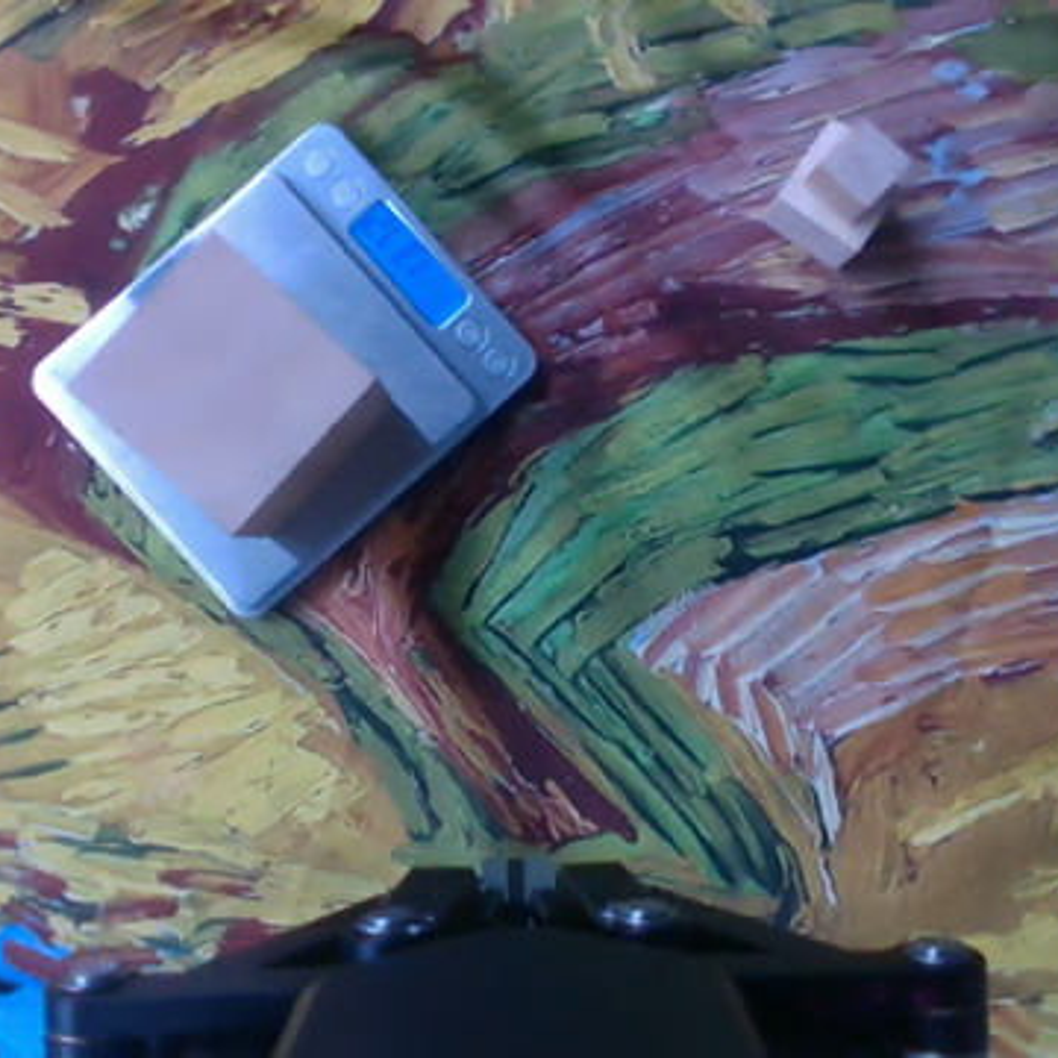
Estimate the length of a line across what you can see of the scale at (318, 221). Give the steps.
True span ≈ 12.5 cm
Edges: (136, 503), (433, 240)
Span in the image = sqrt((433 - 136)^2 + (503 - 240)^2) = 397 px
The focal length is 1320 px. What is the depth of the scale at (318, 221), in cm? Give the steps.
Distance = focal length * true span / span in the image = 1320 * 12.5 / 397 = 41.6 cm
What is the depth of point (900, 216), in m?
0.43
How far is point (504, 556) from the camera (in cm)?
42.6
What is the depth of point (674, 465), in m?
0.43
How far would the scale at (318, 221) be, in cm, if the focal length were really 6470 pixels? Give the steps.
Distance = focal length * true span / span in the image = 6470 * 12.5 / 397 = 203.7 cm
